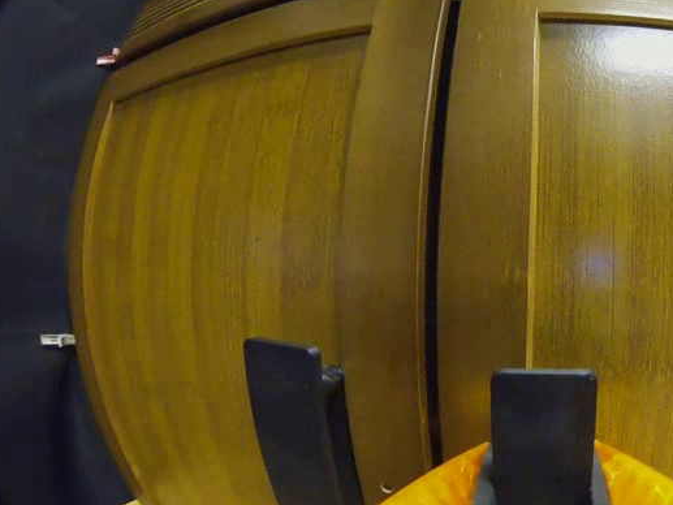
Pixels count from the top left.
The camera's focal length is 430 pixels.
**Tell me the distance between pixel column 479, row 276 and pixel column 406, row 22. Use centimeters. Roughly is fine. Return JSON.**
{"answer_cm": 12}

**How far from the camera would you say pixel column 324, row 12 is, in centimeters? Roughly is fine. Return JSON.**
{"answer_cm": 17}

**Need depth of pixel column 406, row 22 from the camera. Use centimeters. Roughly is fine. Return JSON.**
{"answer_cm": 15}

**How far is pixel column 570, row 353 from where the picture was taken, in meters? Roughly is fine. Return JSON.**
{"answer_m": 0.12}

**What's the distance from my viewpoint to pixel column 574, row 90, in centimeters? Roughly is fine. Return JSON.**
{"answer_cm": 12}

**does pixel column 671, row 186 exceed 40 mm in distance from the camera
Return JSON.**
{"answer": true}

